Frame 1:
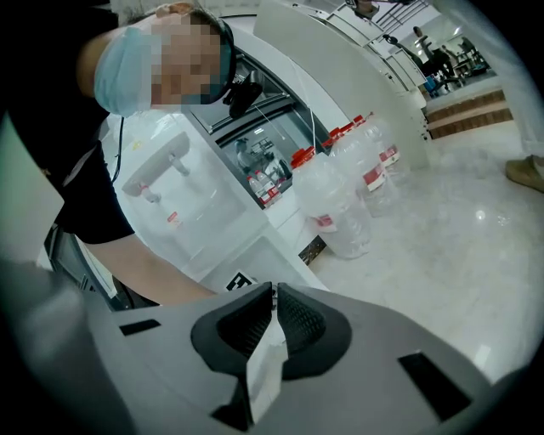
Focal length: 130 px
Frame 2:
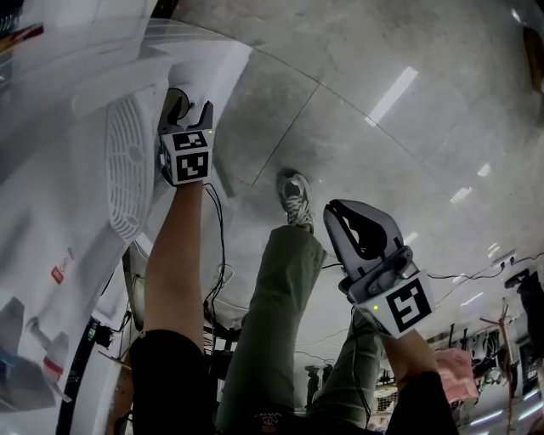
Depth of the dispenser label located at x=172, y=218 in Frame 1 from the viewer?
Roughly 12.3 inches
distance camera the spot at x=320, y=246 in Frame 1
Roughly 29.1 inches
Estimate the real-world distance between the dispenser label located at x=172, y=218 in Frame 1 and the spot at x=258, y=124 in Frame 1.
Roughly 47.3 inches
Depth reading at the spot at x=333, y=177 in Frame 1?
Roughly 17.5 inches
